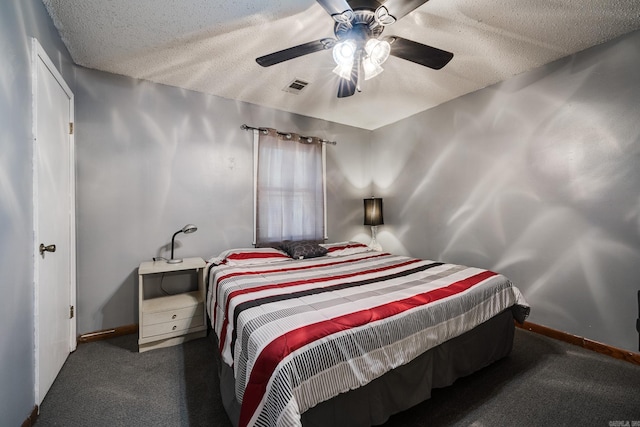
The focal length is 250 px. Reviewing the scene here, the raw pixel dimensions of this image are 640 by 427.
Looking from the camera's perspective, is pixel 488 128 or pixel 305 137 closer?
pixel 488 128

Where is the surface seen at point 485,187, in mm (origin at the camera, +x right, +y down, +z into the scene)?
(1809, -284, 2713)

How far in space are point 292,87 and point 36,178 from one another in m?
2.15

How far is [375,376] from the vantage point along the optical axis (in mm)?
1167

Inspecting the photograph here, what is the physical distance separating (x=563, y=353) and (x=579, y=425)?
88cm

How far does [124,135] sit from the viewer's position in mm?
2383

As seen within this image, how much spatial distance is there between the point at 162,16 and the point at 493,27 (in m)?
2.34

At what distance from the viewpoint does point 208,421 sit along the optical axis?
1362 mm

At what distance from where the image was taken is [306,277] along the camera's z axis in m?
1.90

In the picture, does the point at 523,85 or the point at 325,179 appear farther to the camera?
the point at 325,179

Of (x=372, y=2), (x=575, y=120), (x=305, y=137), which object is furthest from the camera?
(x=305, y=137)

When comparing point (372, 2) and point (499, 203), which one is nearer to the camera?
point (372, 2)

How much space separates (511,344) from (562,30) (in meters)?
2.41

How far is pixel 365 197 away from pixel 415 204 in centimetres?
85

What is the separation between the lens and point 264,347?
3.34 ft

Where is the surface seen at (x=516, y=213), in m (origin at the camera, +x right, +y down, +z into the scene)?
(1.96, 0.00, 2.48)

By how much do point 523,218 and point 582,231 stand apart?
415 millimetres

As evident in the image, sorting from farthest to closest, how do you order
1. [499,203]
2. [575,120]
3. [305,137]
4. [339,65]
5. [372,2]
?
[305,137] > [499,203] > [575,120] > [339,65] > [372,2]

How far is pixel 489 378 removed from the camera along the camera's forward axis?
1706mm

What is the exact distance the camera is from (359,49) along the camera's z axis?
1.55 meters

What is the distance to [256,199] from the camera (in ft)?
9.84

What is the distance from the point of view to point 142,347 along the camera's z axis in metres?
2.05

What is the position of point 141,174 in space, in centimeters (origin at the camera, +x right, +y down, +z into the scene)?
(-176, -38, 245)
